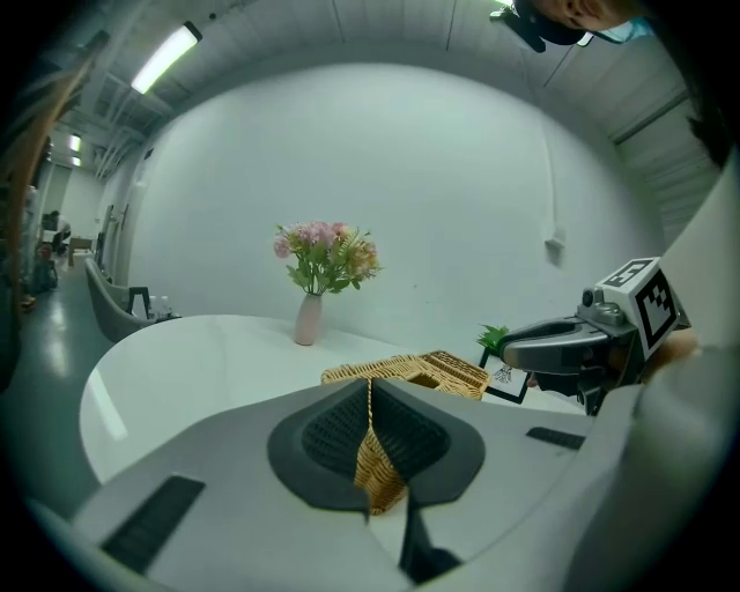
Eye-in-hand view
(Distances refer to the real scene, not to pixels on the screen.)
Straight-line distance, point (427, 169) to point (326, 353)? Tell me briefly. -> The estimated distance from point (326, 353) to point (427, 169) is 71.7 cm.
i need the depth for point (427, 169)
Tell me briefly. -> Point (427, 169) appears at a camera distance of 56.5 cm.
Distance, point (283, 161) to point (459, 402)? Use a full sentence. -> The segment joining point (283, 161) and point (459, 402) has a length of 95.2 cm.
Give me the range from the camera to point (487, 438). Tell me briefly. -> Judging by eye, point (487, 438) is 4.2 cm from the camera.
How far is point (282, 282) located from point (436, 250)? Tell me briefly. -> The Euclidean distance from point (282, 282) to point (436, 250) measures 58.1 cm.
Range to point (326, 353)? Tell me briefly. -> The distance from the camera to point (326, 353) is 41.1 cm.
